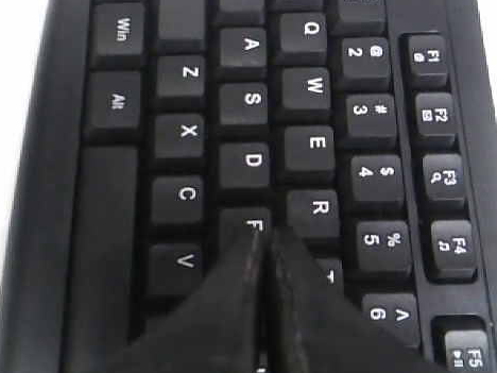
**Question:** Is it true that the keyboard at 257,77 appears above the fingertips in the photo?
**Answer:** Yes.

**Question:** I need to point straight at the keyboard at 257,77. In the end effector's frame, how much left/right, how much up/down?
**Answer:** Go 1mm to the left and 37mm up.

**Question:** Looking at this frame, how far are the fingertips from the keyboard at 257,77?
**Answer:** I estimate 69mm.

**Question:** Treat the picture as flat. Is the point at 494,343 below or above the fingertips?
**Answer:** The point at 494,343 appears below the fingertips in the picture.

